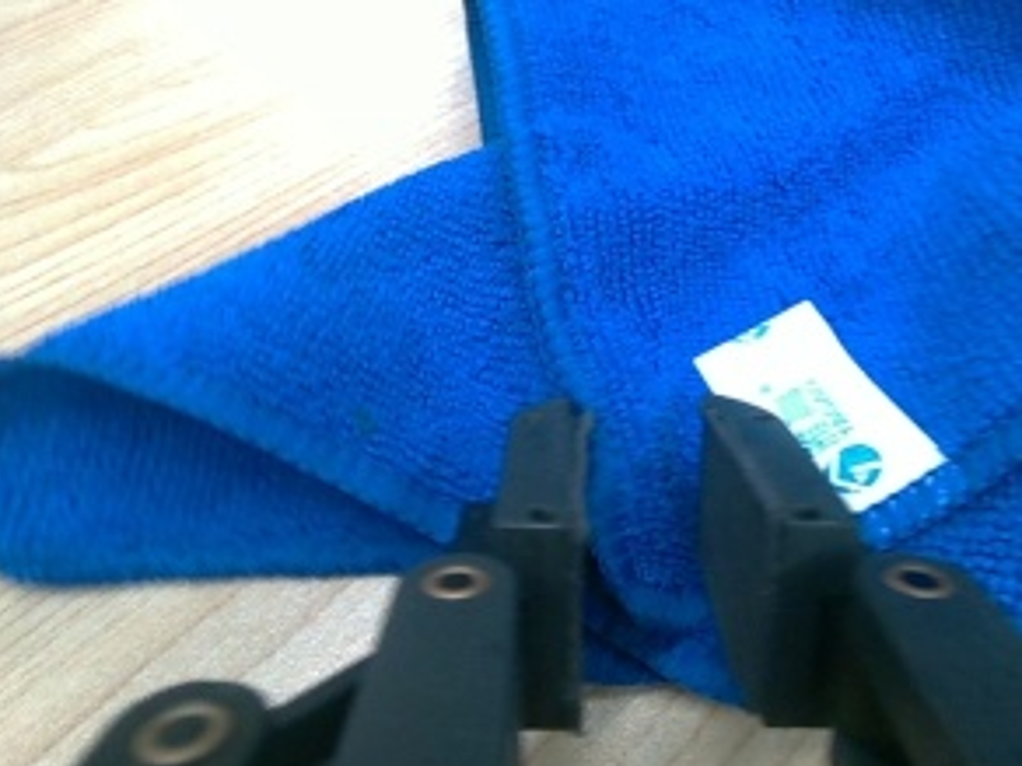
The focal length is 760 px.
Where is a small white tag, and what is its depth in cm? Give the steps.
Pixel: (785, 369)
Edge pixels: (749, 332), (892, 495)
Size in the image = √((892 − 749)² + (495 − 332)²) = 217 px
Real size ≈ 3.0 cm
Distance from the camera = focal length × real size / size in the image = 760 × 3.0 / 217 = 10.5 cm
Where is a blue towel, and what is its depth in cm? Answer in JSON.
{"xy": [985, 173], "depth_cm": 11.8}
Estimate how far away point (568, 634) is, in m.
0.071
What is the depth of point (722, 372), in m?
0.104
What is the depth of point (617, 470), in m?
0.097
